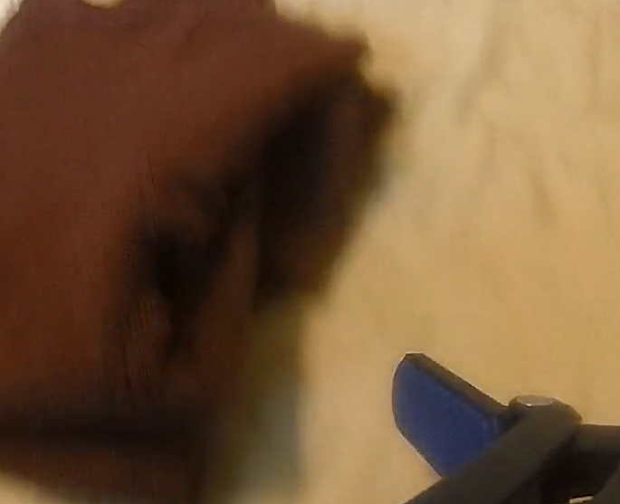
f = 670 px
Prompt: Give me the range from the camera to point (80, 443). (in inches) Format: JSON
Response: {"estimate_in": 6.6}

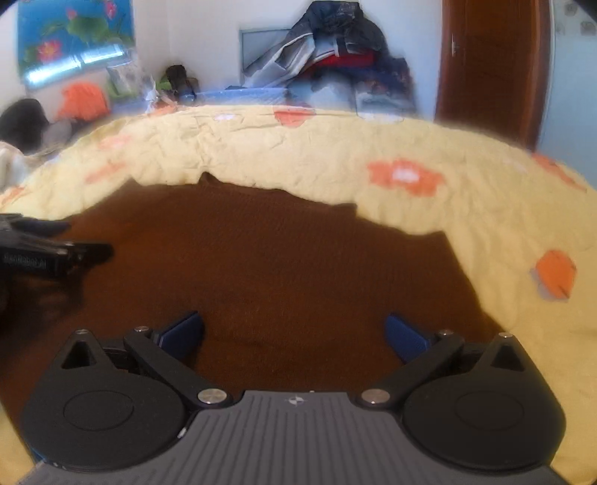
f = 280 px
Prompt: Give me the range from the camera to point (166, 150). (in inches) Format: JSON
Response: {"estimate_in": 15.3}

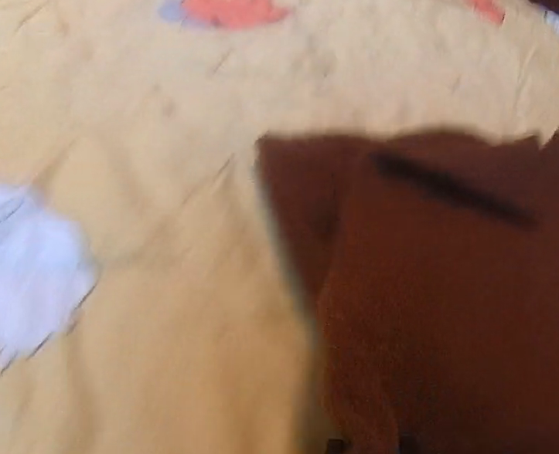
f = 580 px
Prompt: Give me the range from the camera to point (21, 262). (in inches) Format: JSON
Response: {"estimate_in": 7.0}

